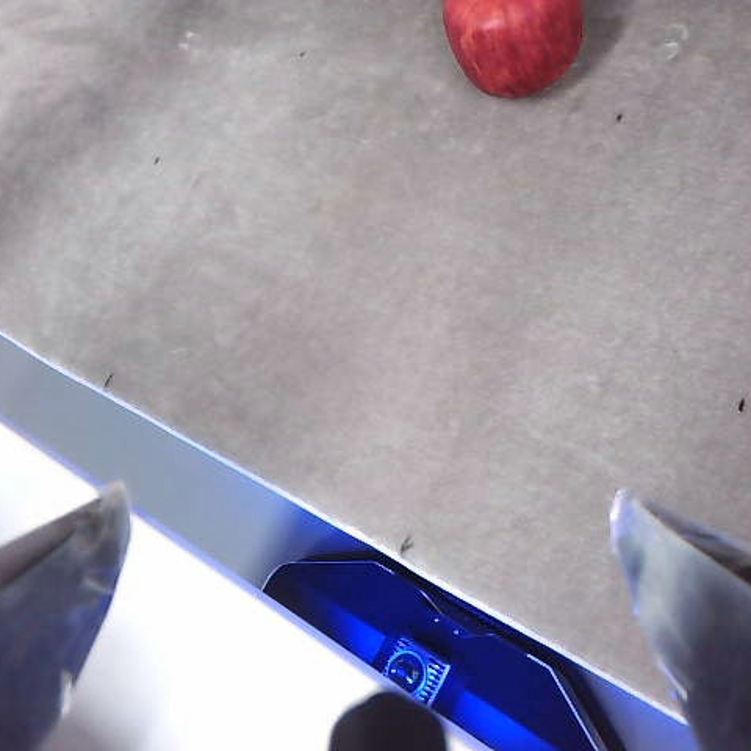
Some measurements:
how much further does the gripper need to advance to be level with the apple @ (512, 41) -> 27.3 centimeters
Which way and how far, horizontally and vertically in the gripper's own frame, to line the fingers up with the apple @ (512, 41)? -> Right by 6.8 centimeters and up by 9.9 centimeters
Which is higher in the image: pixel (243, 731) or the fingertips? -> The fingertips
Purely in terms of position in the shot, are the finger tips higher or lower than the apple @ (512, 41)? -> Lower
